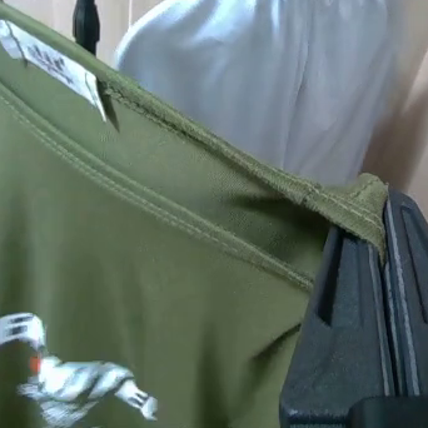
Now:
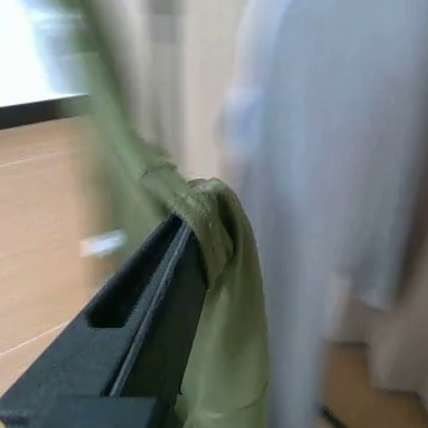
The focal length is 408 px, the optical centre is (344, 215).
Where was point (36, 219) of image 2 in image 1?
out of view
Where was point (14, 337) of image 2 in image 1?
out of view
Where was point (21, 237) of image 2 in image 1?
out of view
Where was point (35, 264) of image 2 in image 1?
out of view
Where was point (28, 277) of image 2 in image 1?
out of view
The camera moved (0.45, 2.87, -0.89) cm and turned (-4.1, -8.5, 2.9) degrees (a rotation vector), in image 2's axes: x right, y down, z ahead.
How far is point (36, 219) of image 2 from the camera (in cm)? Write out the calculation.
Match in image 1: out of view, so can't triangulate
Estimated depth ~ 123.0 cm
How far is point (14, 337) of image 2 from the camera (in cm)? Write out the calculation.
Match in image 1: out of view, so can't triangulate
Estimated depth ~ 96.3 cm
